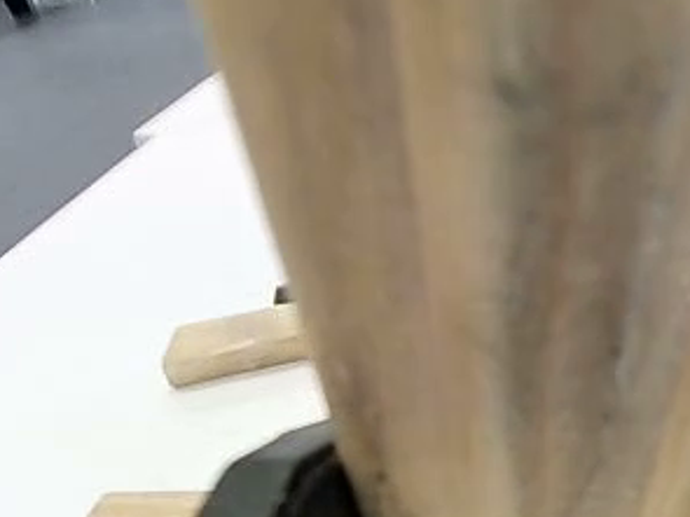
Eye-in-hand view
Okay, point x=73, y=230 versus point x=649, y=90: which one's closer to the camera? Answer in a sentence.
Point x=649, y=90 is the nearer one.

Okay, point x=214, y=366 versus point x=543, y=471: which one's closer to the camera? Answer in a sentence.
Point x=543, y=471 is the nearer one.

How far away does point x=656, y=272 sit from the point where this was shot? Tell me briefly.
About 0.049 m.

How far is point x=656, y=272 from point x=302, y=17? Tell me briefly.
Around 0.029 m.

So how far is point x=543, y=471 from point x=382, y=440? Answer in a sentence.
My estimate is 0.016 m.

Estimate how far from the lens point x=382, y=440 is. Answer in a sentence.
I'd estimate 0.065 m.

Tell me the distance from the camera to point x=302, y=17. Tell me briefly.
Depth: 0.049 m.

